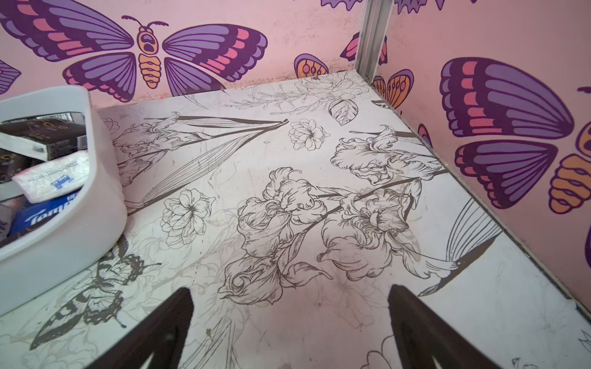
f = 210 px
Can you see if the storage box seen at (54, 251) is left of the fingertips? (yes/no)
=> yes
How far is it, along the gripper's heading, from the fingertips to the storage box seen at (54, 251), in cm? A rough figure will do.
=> Close to 5 cm.
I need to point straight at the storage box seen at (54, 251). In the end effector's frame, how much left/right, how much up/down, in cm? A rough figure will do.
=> The gripper should go 17 cm left and 2 cm down.
